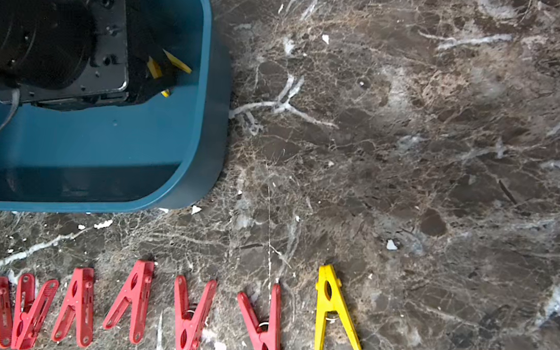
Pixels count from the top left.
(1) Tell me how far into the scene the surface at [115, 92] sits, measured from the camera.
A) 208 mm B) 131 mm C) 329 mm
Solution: A) 208 mm
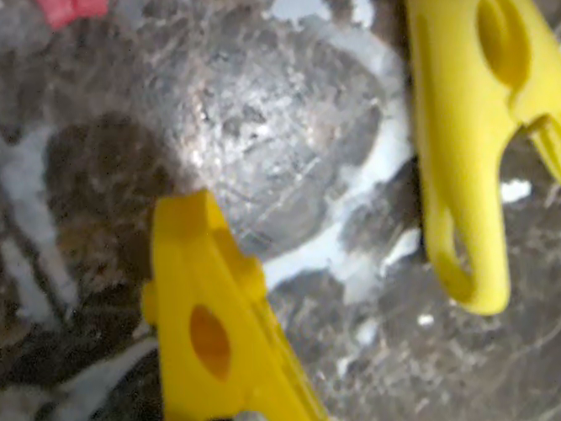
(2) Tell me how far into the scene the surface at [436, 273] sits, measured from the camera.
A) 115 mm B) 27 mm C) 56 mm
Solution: A) 115 mm
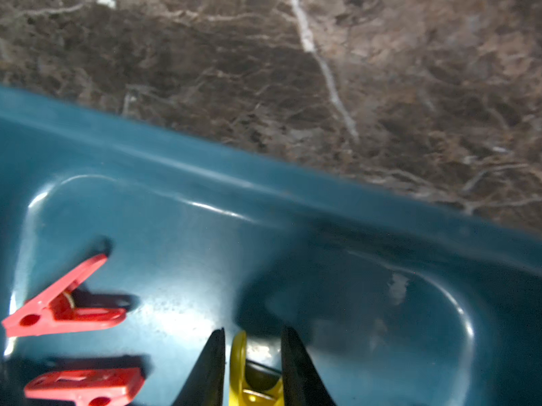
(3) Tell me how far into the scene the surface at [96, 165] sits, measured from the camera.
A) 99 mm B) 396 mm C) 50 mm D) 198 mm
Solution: A) 99 mm
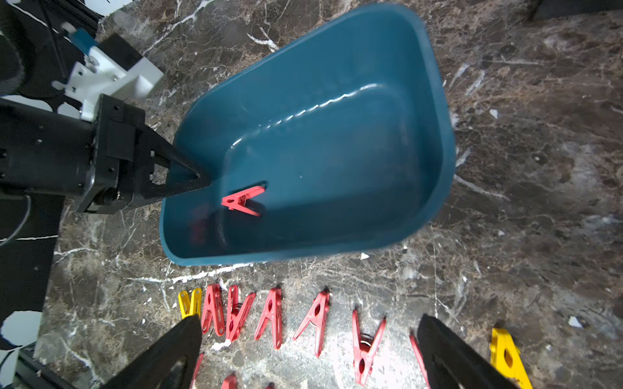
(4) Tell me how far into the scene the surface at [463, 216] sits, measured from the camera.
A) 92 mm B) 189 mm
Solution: B) 189 mm
